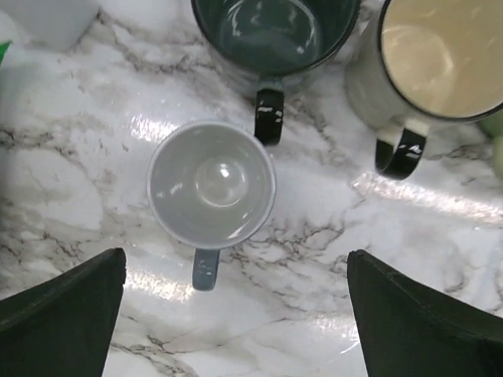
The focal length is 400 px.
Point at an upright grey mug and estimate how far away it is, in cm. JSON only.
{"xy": [211, 183], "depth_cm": 29.5}
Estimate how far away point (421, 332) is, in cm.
8.6
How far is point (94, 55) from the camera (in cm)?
29.0
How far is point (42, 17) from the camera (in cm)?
24.1
